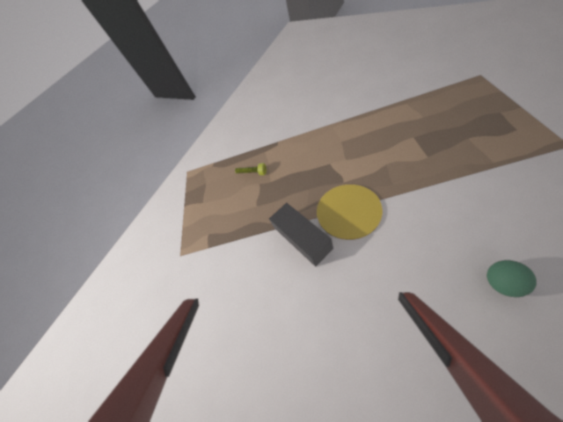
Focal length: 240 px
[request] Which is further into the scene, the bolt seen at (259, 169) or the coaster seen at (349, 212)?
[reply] The bolt.
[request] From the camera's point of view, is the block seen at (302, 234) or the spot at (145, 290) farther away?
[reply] The spot at (145, 290).
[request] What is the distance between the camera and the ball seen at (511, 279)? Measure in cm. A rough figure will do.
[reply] 25 cm.
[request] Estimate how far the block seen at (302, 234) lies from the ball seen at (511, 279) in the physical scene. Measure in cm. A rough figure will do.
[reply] 23 cm.
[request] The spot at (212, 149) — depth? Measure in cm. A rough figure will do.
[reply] 55 cm.
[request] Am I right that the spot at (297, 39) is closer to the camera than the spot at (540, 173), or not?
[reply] Nope.
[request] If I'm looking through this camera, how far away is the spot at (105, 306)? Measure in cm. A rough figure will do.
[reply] 41 cm.
